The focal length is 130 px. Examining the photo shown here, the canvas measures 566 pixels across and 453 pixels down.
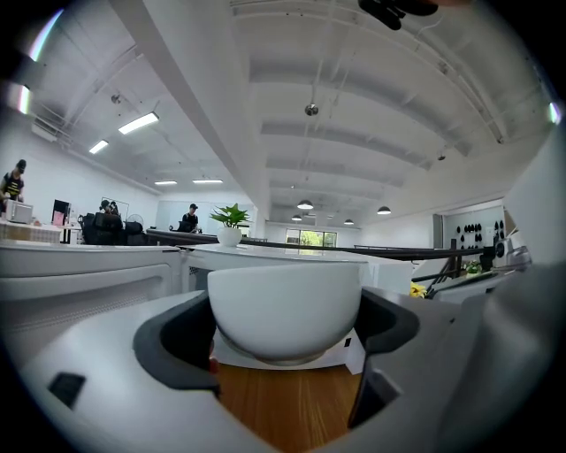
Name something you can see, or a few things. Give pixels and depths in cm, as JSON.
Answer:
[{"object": "bowl", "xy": [286, 304], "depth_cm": 4.4}]

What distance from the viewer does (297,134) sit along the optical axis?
9.510 ft

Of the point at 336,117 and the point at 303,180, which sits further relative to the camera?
the point at 303,180

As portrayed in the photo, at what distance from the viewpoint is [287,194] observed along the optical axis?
5.751 meters

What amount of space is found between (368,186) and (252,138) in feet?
14.861

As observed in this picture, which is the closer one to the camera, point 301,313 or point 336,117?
point 301,313

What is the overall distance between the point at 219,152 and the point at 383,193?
6.169 metres

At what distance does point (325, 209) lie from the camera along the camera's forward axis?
19.855ft

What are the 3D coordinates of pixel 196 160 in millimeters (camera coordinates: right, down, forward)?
(-2792, -2131, 3582)

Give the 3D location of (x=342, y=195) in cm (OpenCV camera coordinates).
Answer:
(241.4, -127.3, 515.4)

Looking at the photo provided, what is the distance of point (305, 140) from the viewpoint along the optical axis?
3.117 m

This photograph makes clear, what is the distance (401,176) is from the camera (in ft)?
12.459

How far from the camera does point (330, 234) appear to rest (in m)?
5.963

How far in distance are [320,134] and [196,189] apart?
4.918 m

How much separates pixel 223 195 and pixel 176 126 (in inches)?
113.36

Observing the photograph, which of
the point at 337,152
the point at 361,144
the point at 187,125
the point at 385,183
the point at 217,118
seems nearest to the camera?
the point at 217,118

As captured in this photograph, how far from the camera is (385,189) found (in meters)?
4.658

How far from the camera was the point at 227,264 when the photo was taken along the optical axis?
0.208 metres
